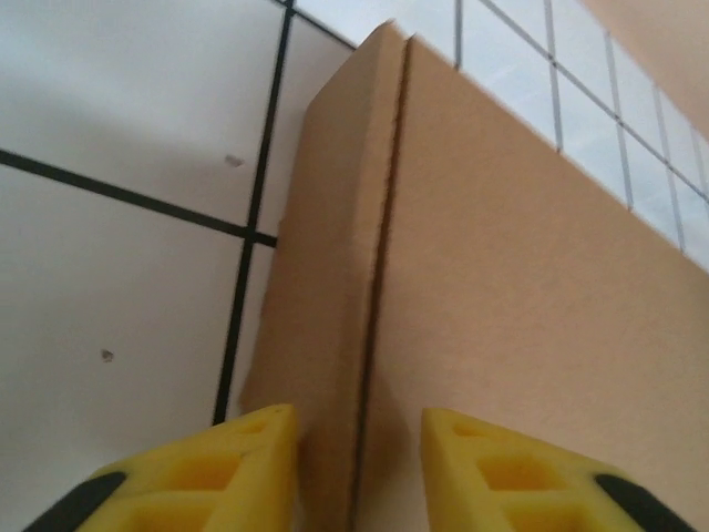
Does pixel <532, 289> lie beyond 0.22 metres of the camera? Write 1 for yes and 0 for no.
0

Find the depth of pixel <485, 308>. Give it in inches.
Approximately 5.0 inches.

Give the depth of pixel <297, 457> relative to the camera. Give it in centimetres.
The depth is 9.6 centimetres.

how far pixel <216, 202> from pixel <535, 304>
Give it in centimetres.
Estimated: 10.8 centimetres.

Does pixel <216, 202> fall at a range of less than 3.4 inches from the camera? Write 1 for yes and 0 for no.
0

